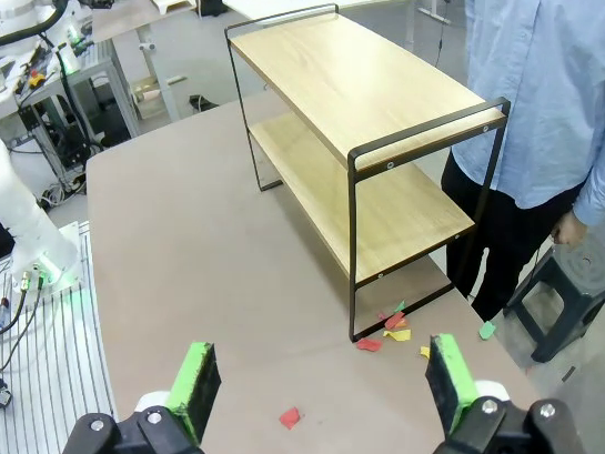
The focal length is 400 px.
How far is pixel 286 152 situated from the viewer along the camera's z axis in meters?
0.682

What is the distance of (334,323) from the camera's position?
2.047 feet

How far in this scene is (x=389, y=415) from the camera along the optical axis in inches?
20.00

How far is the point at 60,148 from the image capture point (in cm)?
214.4

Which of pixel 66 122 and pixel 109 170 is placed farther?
pixel 66 122

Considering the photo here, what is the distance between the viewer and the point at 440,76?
0.449m

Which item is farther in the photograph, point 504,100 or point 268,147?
point 268,147

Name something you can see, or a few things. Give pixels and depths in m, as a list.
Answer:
- dark stool [565, 284]: 1.040 m

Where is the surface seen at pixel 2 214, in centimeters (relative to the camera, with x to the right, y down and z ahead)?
(-67.5, -2.9, 74.1)

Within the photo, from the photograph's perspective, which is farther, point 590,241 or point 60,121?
point 60,121

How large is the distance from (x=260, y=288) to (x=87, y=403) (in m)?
0.471

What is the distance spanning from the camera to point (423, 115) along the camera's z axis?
1.300 feet

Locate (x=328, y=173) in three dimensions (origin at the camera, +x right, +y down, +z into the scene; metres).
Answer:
(0.039, -0.082, 0.619)

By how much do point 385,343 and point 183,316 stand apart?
35.1cm

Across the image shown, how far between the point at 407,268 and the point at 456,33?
306.8cm

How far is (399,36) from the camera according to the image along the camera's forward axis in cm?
296.3

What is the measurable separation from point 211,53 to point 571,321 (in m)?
2.986

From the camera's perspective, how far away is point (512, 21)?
19.22 inches
